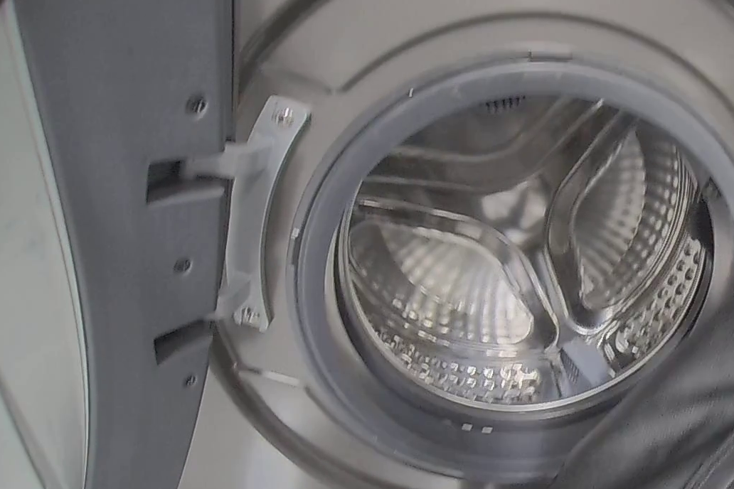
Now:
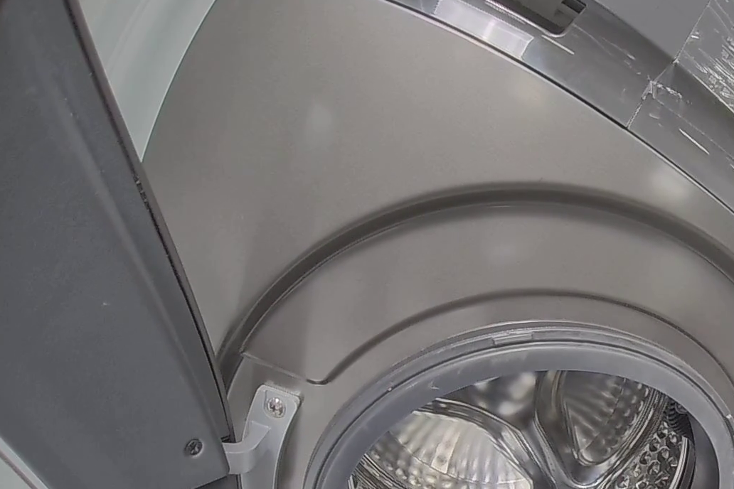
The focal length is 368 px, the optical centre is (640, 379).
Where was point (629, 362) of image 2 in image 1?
[665, 109]
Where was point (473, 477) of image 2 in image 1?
[472, 309]
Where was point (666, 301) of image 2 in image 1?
[709, 60]
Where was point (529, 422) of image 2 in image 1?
[536, 252]
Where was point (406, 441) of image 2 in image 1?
[406, 262]
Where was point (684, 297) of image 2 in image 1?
[728, 61]
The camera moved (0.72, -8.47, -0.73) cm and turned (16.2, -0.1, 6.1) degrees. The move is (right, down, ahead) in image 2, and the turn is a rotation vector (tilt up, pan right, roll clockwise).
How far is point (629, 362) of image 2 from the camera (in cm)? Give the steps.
Same point in image 1: (665, 109)
Lens distortion: too large to triangulate
Depth by eye ≈ 21.4 cm
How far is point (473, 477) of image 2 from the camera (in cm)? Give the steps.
Same point in image 1: (472, 309)
Lens distortion: too large to triangulate
Depth by eye ≈ 52.4 cm
